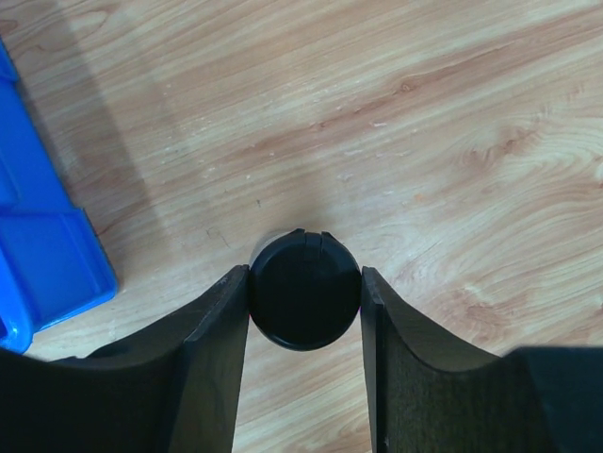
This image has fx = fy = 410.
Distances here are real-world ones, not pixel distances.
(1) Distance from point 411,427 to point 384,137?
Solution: 195 millimeters.
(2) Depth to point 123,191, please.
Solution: 246 millimeters.
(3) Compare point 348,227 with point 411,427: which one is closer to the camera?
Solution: Point 411,427.
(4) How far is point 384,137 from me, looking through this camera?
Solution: 239 millimeters.
